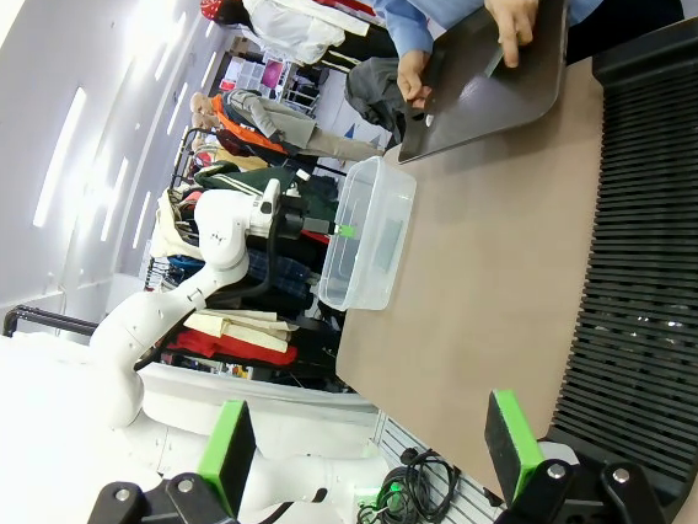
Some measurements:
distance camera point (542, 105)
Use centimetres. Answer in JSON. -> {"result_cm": 48.4}
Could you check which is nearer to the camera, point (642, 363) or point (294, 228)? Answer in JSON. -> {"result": "point (642, 363)"}
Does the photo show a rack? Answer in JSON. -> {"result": true}
